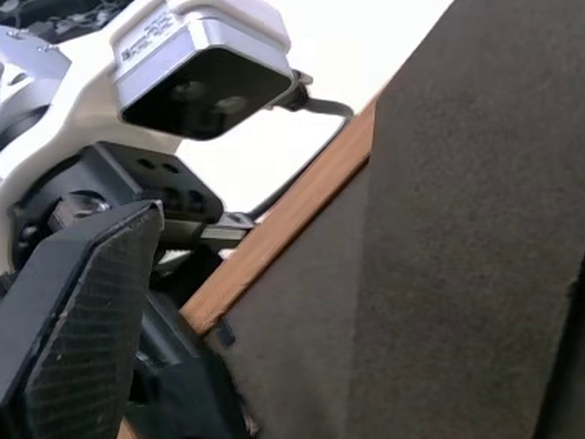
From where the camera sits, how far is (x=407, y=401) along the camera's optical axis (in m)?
0.111

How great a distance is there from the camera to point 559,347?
0.099 metres

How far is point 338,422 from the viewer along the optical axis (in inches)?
4.86

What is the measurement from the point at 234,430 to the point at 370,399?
3.4 cm

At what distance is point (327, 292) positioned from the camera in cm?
12.9

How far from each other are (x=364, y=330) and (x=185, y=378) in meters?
0.046

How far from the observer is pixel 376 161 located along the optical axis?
0.117 m

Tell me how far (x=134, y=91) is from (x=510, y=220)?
0.101 m

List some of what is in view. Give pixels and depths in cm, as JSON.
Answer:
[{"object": "fold-out stand", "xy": [498, 240], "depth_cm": 10.3}]

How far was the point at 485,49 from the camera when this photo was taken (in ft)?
0.353

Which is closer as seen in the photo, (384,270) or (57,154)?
(384,270)

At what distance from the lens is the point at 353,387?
0.119m

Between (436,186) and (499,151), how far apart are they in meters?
0.013

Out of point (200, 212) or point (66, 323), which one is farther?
point (200, 212)

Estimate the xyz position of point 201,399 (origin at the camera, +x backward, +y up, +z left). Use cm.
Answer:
(-13.6, -3.9, 2.0)

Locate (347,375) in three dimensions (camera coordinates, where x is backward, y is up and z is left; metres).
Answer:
(-0.123, -0.031, -0.011)

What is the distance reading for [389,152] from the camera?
11.6 cm

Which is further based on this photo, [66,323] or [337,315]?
[337,315]
